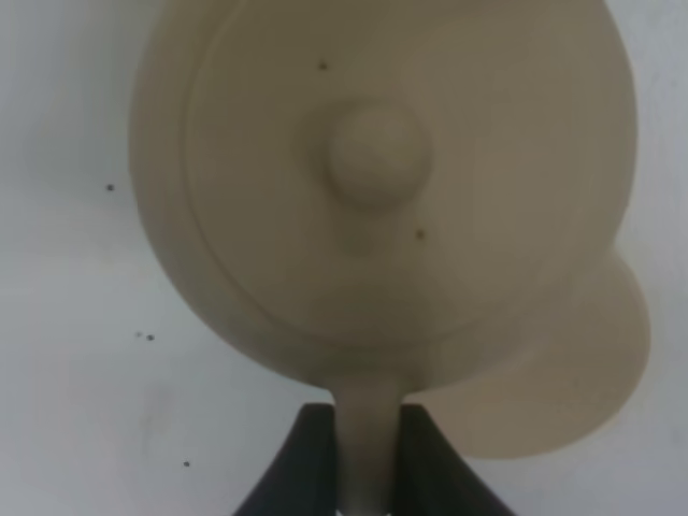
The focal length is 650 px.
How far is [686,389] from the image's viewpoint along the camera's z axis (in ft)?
0.904

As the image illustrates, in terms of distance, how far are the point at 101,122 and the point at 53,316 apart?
3.34 inches

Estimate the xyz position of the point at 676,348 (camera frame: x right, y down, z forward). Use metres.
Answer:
(0.137, 0.038, 0.270)

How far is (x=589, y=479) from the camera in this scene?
0.301 metres

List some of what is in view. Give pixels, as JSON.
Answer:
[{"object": "saucer", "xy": [570, 376]}, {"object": "teapot lid", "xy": [376, 161]}]

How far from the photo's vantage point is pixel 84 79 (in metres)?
0.233

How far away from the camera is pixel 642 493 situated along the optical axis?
306mm

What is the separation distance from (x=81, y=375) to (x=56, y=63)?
0.128m

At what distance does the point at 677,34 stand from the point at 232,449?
24.1cm

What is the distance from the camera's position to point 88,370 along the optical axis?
27.9 centimetres

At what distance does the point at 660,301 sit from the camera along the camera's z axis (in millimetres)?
261

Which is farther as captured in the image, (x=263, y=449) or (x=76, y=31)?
(x=263, y=449)

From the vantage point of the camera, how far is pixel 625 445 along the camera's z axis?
0.291 meters

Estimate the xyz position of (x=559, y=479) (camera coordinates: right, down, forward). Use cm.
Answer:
(10.0, 10.3, 30.3)

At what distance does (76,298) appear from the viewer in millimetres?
270

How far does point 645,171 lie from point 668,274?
4.5cm

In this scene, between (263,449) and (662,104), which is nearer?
(662,104)
